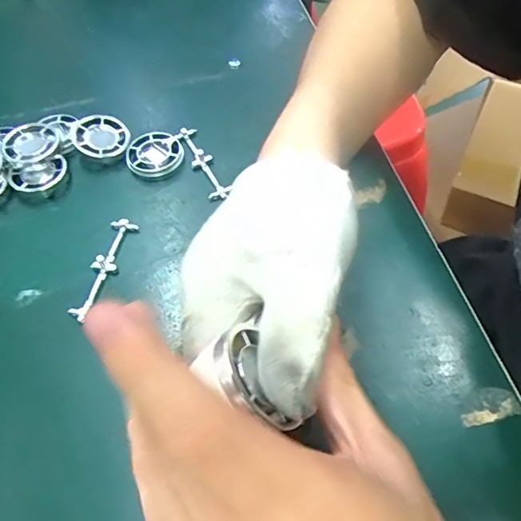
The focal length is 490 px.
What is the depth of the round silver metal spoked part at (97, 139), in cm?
35.1
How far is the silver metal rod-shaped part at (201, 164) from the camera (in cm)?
34.0
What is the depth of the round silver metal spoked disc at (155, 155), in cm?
34.5
